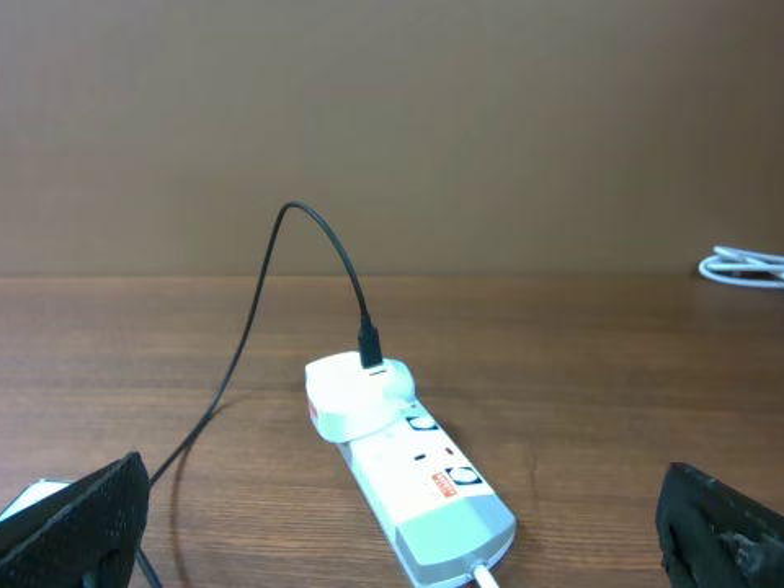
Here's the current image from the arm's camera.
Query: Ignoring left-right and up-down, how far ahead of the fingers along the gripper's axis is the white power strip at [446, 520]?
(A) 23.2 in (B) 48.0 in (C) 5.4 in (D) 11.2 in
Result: (C) 5.4 in
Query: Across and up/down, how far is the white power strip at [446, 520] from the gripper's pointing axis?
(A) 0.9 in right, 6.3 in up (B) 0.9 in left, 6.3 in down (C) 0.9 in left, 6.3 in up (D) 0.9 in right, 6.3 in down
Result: (D) 0.9 in right, 6.3 in down
